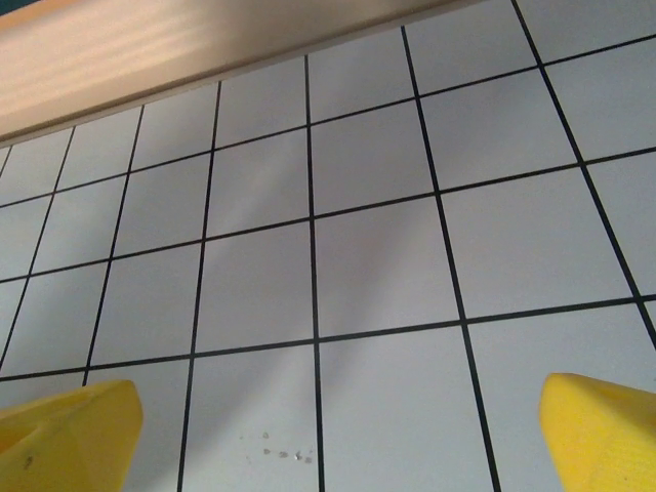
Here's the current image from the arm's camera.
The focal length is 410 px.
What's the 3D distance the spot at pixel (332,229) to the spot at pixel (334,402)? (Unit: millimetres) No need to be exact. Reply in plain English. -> Straight-line distance, the spot at pixel (332,229) to the spot at pixel (334,402): 128 millimetres.
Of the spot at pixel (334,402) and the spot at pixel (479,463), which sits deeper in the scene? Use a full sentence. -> Comparing how far the spot at pixel (334,402) and the spot at pixel (479,463) are from the camera, the farther is the spot at pixel (334,402).
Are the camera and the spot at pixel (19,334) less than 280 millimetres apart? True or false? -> false
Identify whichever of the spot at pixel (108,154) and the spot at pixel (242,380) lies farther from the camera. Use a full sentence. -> Checking the spot at pixel (108,154) against the spot at pixel (242,380), the farther from the camera turns out to be the spot at pixel (108,154).
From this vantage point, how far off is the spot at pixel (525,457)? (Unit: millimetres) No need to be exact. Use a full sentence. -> In camera coordinates, the spot at pixel (525,457) has a depth of 220 millimetres.
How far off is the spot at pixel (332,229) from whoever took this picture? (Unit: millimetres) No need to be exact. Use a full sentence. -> In camera coordinates, the spot at pixel (332,229) has a depth of 318 millimetres.
